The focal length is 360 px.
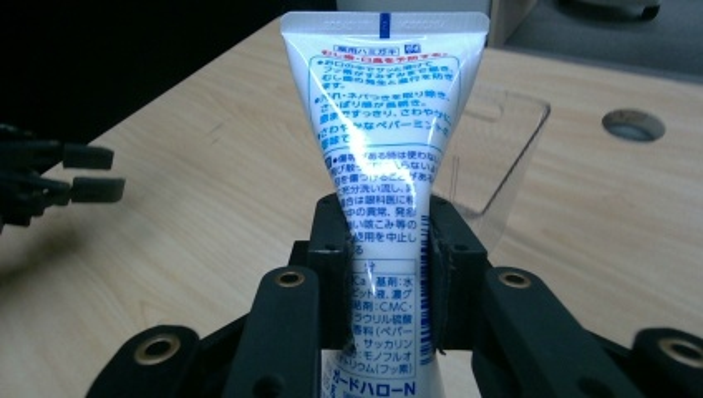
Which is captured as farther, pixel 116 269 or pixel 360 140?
pixel 116 269

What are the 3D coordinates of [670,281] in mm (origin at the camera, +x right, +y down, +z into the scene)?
(217, 56, 243)

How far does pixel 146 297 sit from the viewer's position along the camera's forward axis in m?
0.30

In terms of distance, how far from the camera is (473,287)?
7.7 centimetres

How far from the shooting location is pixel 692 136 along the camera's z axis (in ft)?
1.05

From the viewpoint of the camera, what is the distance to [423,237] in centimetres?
8.8

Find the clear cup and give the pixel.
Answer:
[499, 158]

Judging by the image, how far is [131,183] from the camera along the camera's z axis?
40.7cm

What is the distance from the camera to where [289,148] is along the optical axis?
39.8 cm

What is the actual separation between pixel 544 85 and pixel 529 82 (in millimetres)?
16

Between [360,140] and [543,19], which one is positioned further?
[543,19]

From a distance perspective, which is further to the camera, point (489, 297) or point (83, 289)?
point (83, 289)

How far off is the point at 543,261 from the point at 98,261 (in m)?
0.39

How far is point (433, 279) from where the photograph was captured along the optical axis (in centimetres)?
8.5

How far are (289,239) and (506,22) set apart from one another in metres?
1.54

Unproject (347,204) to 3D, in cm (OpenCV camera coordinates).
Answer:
(-0.1, 0.2, 9.0)

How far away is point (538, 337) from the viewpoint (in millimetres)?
55

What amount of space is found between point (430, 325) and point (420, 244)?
0.02 meters
